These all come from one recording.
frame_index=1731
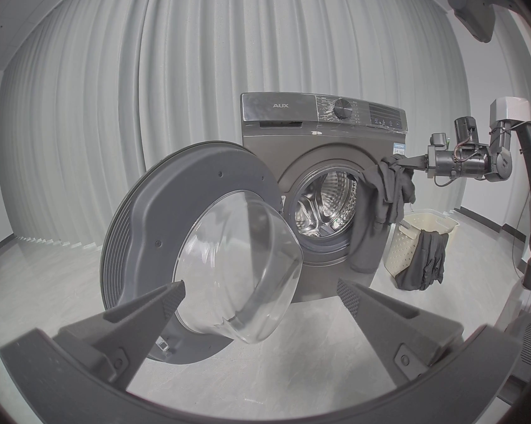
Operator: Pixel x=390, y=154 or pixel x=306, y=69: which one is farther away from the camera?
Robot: pixel x=306, y=69
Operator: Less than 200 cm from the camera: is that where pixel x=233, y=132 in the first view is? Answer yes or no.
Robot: yes
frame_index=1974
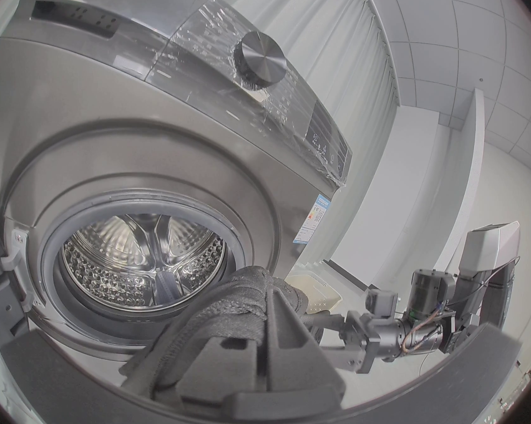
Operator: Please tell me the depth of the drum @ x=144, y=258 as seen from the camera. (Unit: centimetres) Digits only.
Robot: 44.8
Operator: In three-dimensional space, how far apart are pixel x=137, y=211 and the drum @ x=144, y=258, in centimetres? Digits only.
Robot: 43.8
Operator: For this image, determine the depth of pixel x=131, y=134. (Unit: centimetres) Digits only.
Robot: 10.8
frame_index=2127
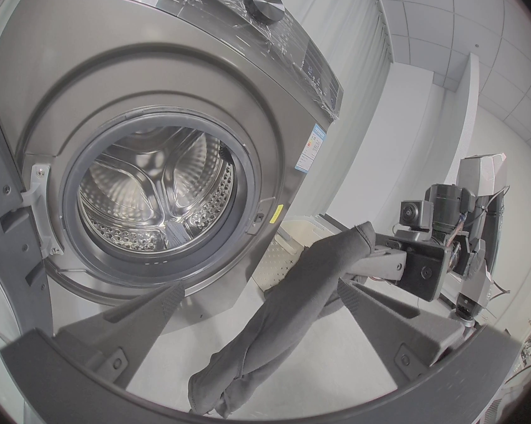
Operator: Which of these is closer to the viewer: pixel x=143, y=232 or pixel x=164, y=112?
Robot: pixel x=164, y=112
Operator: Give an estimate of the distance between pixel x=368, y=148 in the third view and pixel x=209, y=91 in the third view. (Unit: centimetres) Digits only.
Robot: 258.6
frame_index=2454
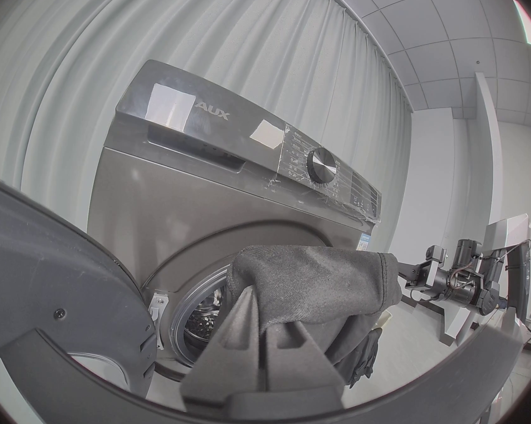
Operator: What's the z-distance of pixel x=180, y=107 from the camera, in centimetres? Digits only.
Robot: 14.7
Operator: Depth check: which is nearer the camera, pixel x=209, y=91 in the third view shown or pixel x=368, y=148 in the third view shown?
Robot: pixel x=209, y=91 in the third view shown
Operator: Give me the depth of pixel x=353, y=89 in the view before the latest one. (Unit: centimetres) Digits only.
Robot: 124.1
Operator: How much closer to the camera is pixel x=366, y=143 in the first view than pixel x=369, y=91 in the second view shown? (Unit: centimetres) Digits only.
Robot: 74.3
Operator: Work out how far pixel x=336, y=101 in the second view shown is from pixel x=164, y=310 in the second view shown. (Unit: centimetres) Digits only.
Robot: 145.2
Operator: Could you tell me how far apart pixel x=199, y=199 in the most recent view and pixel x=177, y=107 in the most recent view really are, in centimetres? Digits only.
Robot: 11.2
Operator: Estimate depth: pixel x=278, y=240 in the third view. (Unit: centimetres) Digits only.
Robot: 69.7
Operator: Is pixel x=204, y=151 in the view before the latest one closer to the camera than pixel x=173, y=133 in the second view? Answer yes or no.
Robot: no
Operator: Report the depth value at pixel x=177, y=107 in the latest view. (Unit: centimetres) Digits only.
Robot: 14.6
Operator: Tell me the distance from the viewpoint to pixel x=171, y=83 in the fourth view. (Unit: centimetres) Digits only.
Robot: 13.9
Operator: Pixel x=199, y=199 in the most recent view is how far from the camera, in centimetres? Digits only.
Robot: 18.9
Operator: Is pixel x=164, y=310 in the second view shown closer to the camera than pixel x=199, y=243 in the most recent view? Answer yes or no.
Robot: no
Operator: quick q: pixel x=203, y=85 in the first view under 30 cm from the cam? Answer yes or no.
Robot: no
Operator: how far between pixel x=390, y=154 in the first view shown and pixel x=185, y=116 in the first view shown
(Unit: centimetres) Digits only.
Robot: 103.7
